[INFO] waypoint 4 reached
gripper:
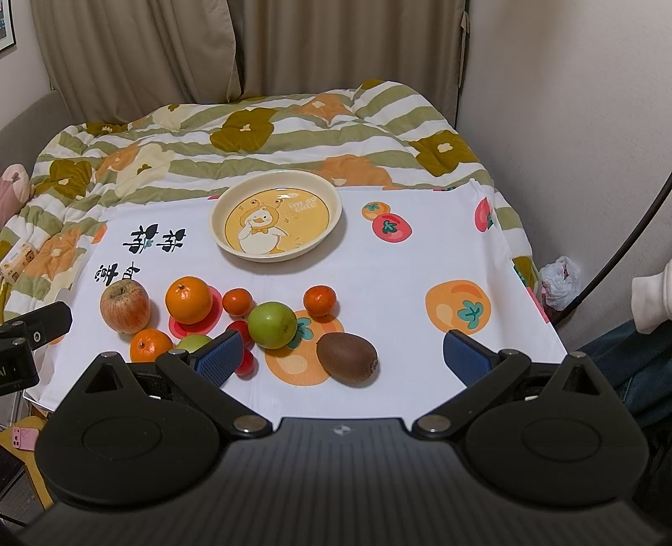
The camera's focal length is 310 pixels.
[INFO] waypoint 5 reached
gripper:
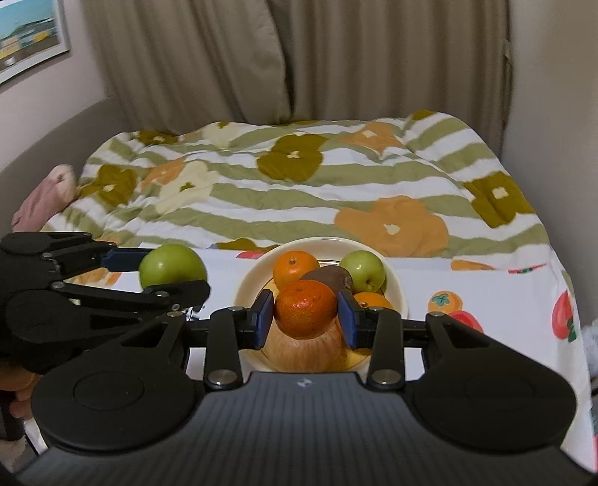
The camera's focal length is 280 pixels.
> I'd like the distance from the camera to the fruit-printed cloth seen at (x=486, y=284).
310 mm
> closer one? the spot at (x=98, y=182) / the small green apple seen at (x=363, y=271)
the small green apple seen at (x=363, y=271)
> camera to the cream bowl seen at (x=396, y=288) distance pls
299 mm
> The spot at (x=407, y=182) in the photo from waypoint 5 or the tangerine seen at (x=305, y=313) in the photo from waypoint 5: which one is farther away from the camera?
the spot at (x=407, y=182) in the photo from waypoint 5
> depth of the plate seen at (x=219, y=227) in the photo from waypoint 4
445 mm
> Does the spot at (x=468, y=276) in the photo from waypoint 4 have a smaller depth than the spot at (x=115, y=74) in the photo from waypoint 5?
yes
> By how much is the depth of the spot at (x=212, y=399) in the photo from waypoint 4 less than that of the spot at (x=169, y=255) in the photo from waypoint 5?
111 mm
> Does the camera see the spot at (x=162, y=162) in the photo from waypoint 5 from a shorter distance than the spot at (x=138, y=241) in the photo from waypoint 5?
no
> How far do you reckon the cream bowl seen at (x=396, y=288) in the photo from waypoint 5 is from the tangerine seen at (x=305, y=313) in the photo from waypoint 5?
200 mm
